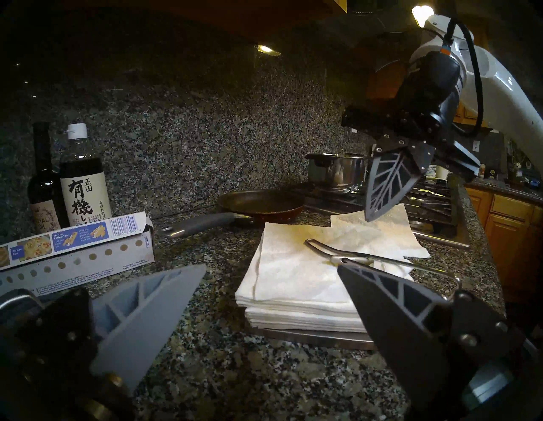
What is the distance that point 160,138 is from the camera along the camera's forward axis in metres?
0.43

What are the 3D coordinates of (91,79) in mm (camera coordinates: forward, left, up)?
(297, 330, 243)

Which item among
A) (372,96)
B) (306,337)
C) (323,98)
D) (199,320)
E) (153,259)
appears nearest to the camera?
(306,337)

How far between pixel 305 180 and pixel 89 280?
2.553 ft

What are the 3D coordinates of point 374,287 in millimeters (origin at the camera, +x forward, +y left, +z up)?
(79, -42, -30)

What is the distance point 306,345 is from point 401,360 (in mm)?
132

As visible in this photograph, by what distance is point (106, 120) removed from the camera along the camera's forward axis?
1.120 ft

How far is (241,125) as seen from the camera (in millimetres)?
575

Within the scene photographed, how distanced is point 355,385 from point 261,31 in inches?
27.23

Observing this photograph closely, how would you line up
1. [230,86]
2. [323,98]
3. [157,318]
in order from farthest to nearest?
[323,98], [230,86], [157,318]

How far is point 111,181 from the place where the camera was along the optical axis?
0.38 meters

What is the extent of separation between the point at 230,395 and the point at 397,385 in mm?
126

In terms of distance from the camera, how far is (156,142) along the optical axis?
16.68 inches

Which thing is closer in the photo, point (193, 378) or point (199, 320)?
point (193, 378)

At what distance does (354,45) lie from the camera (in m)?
0.87

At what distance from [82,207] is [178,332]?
0.782ft

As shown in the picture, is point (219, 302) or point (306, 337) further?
point (219, 302)

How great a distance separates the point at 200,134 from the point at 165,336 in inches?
19.62

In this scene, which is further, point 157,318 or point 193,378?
point 193,378

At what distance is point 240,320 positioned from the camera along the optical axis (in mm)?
199

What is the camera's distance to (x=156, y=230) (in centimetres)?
40.0

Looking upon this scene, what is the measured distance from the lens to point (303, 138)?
79.7cm

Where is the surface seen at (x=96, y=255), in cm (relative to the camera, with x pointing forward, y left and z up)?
(23.1, 22.1, -5.6)
